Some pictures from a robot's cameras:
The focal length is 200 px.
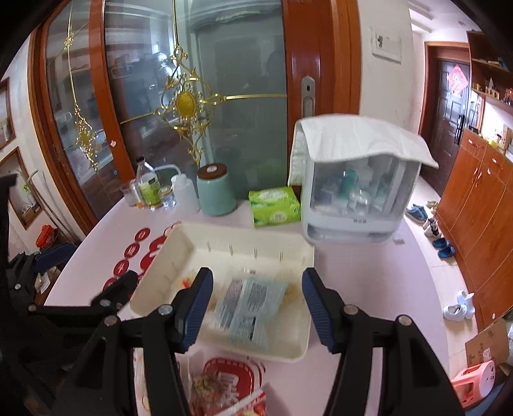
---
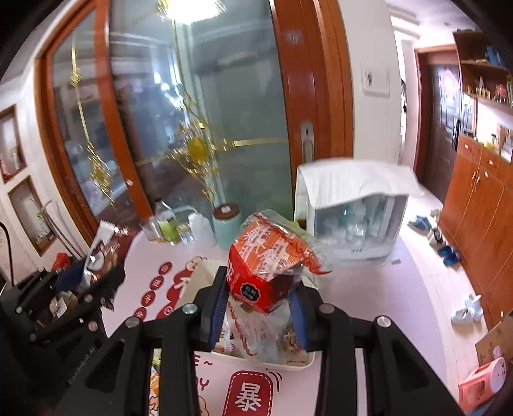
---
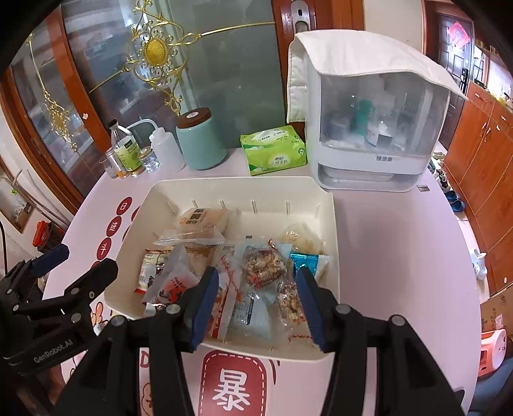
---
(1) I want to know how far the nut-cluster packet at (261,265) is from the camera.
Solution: I'd estimate 23.7 cm.
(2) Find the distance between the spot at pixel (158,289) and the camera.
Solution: Approximately 20.3 cm.
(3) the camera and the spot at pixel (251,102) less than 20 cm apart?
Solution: no
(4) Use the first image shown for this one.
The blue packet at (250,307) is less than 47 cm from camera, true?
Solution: yes
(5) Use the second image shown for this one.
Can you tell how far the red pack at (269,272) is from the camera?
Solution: I'd estimate 8.8 cm.
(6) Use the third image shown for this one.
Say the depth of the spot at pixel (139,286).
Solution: Roughly 27.4 cm from the viewpoint.
